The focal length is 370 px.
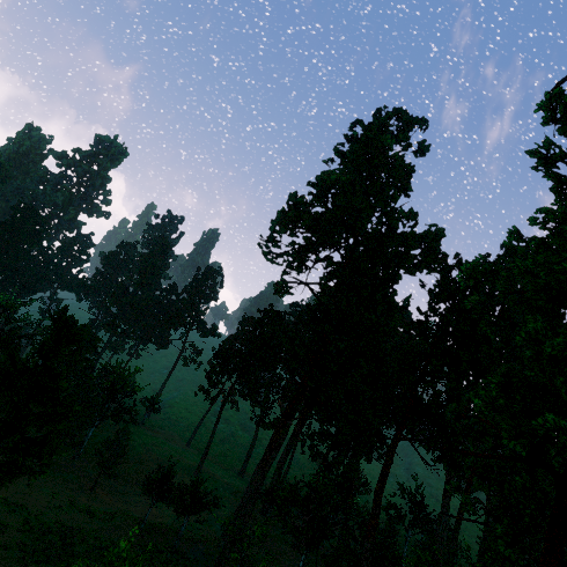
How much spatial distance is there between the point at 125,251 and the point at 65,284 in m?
13.6

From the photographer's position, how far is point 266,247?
139 ft

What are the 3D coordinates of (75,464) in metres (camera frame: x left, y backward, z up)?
(23.28, -41.15, -20.16)

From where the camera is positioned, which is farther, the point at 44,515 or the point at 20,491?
the point at 20,491

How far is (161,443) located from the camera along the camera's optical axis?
54.4 m

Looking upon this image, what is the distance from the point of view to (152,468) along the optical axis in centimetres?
4437

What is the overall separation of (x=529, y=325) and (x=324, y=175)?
91.7ft

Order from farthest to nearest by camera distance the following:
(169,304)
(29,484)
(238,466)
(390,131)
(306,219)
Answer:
(169,304), (238,466), (390,131), (306,219), (29,484)

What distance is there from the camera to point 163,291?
74.9 m

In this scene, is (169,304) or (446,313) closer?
(446,313)

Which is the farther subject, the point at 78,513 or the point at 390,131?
the point at 390,131

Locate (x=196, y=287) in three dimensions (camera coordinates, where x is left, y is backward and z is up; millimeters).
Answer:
(16593, -69554, -586)

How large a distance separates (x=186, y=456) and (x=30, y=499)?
27900mm

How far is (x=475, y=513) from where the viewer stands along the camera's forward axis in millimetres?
17212

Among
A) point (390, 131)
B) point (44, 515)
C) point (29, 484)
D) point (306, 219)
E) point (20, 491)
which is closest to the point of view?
point (44, 515)

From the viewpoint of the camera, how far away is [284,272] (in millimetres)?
45819

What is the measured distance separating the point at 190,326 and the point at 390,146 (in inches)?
1718

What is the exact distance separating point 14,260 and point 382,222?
68270 millimetres

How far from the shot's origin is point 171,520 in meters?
34.0

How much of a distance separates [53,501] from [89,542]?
20.4 ft

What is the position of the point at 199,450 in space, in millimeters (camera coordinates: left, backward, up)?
(14215, -62680, -28025)

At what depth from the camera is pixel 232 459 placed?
65179 millimetres

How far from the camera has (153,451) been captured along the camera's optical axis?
161 ft
